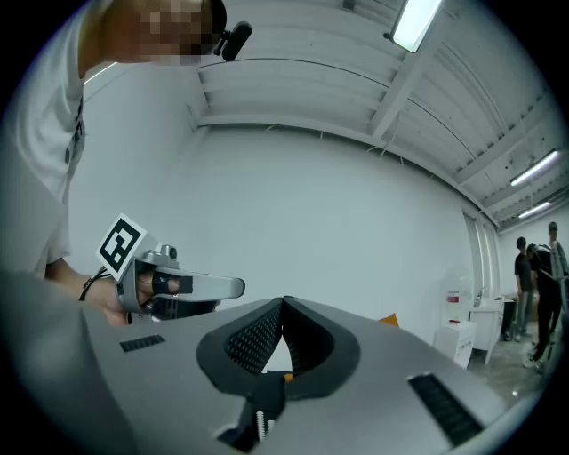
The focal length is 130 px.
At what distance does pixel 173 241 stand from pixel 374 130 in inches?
82.15

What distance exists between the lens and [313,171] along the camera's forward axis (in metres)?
1.143

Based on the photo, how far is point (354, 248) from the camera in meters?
0.943

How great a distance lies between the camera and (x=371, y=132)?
1.088 meters

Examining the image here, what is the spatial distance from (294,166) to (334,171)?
0.383 m

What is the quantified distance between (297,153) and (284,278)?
113.6cm

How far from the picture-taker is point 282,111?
3.683ft

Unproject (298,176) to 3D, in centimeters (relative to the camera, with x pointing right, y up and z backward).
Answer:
(11.1, 46.7, -111.1)

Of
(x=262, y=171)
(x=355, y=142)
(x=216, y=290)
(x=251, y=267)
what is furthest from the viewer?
(x=355, y=142)

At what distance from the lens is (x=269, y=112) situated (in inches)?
43.72

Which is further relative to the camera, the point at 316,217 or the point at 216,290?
the point at 316,217

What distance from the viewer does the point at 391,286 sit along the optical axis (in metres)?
0.856

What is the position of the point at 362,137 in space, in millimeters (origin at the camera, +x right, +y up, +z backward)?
(806, 976, -1126)

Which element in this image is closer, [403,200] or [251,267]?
[251,267]

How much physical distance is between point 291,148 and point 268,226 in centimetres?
84.7

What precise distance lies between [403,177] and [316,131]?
47.00 inches

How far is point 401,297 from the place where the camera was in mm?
828

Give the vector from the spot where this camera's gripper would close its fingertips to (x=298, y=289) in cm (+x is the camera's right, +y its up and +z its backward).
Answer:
(9.1, -33.3, -72.4)

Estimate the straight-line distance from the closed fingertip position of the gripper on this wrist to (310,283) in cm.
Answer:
81.8

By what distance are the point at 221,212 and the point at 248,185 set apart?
0.312 metres

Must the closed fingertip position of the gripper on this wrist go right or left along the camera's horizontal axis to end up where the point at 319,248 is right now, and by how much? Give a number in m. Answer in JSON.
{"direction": "right", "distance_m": 0.250}

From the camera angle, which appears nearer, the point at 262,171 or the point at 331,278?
the point at 331,278

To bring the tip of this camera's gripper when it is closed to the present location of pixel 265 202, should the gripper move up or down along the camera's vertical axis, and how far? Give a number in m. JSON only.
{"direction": "up", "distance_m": 0.270}

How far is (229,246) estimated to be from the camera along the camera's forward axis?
885mm

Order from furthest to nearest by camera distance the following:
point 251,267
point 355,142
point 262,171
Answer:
point 355,142 > point 262,171 > point 251,267

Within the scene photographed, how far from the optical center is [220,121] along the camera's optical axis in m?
1.120

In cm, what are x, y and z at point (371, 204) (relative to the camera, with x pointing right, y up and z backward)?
(77.3, 23.0, -107.9)
